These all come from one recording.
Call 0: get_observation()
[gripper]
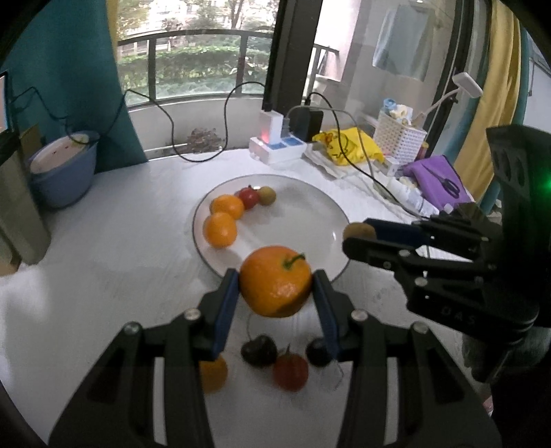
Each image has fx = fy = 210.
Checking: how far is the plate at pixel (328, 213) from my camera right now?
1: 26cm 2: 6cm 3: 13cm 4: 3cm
1: 26cm

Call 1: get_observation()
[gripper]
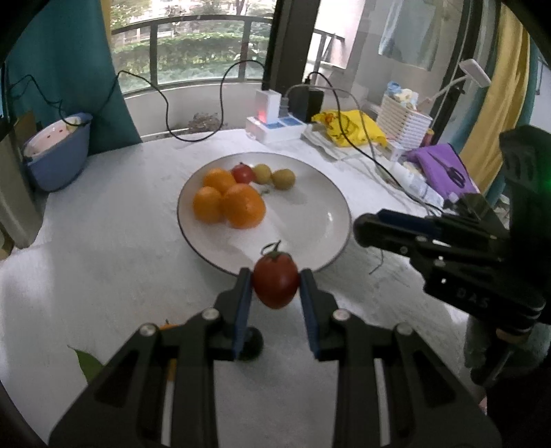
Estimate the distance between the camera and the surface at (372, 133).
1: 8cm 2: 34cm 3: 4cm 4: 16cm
2: 34cm

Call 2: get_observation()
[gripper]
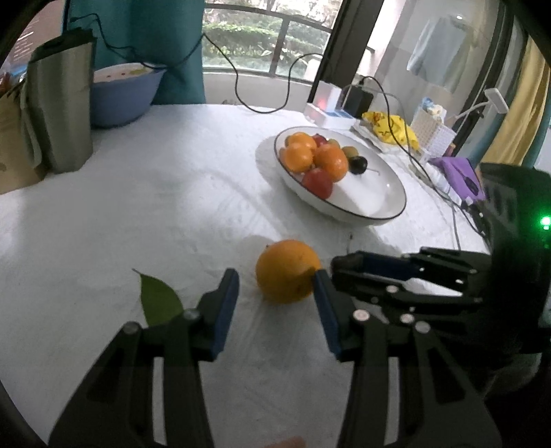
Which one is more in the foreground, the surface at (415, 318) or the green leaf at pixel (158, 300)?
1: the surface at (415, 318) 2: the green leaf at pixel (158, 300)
1: the surface at (415, 318)

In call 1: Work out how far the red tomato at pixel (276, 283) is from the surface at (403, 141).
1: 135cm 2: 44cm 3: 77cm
2: 44cm

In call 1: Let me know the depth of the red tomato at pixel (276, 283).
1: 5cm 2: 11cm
2: 11cm

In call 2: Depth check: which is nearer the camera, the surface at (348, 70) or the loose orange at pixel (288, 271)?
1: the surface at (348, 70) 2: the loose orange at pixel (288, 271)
2: the loose orange at pixel (288, 271)

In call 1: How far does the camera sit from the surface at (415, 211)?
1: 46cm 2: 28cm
2: 28cm

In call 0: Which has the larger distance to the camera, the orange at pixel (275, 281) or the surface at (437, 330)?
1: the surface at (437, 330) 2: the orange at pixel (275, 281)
1: the surface at (437, 330)

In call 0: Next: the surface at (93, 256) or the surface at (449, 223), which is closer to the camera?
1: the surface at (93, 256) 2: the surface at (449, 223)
2: the surface at (449, 223)

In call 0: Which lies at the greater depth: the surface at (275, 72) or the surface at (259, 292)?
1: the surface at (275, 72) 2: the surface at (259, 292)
1: the surface at (275, 72)

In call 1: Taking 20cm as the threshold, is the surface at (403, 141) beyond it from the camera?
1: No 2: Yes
2: Yes

